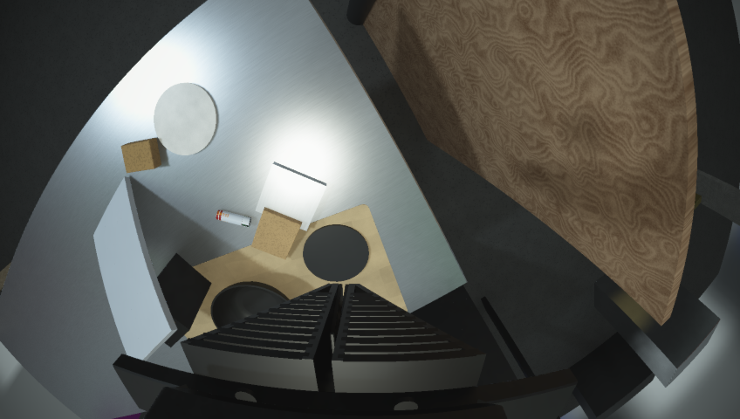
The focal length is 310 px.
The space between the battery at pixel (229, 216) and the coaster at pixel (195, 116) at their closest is 3.4 inches.
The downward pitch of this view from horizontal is 66 degrees.
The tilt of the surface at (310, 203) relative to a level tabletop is 0 degrees.
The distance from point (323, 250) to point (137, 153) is 12.1 inches.
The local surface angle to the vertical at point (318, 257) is 90 degrees.
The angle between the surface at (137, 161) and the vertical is 90 degrees.
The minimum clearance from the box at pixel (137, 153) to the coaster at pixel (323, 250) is 9.6 inches.
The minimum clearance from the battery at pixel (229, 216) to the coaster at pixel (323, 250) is 3.3 inches.
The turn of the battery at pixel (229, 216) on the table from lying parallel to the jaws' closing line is 18 degrees.
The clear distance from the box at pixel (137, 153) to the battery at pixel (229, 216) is 4.3 inches.
